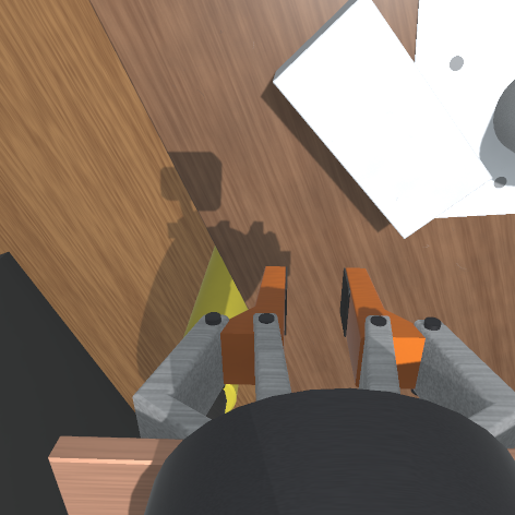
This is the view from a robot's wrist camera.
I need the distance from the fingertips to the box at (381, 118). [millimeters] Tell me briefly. Around 213 mm, I'd say.
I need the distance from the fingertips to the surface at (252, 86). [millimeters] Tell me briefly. Around 280 mm, I'd say.
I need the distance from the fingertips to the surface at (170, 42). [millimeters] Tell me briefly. Around 304 mm, I'd say.
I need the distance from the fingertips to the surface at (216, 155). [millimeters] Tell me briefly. Around 288 mm, I'd say.
